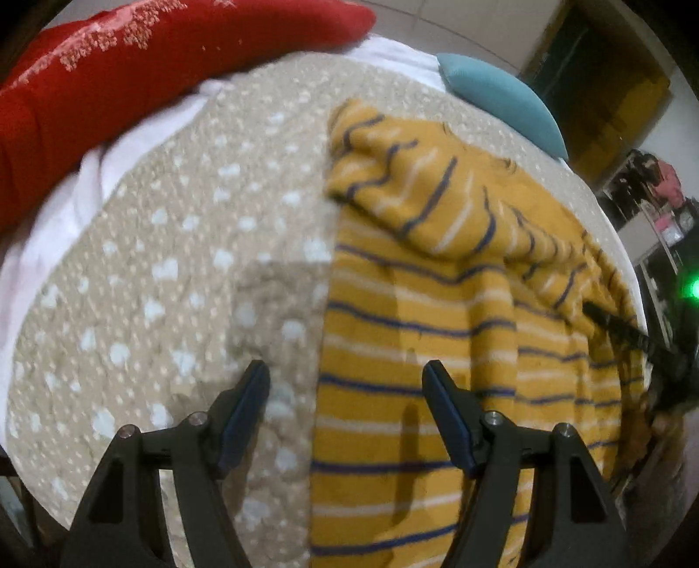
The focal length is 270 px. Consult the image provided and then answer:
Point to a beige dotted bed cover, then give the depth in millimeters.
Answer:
[174, 262], 129 millimeters

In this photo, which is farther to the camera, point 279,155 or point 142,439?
point 279,155

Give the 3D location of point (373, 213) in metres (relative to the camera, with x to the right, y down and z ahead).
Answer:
(0.017, -0.052, 0.167)

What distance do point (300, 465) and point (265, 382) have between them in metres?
0.042

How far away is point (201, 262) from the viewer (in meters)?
0.135

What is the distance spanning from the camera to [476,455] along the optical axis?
6.1 centimetres

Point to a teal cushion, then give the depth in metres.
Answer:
(502,100), 0.458 metres

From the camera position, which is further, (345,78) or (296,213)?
(345,78)

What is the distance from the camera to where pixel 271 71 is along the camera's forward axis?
27.0 centimetres

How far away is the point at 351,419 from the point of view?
11.5cm

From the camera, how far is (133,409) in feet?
0.275

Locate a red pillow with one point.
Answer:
(131, 70)

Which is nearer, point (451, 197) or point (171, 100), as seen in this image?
point (451, 197)

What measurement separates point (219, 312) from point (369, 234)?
0.335 ft

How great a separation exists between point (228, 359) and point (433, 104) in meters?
0.468

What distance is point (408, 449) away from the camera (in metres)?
0.113

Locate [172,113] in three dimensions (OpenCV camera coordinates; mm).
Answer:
(-192, -197, 197)

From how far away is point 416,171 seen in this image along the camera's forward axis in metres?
0.156

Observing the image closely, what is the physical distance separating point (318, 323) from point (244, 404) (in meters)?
0.066

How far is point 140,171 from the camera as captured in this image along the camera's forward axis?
5.89 inches
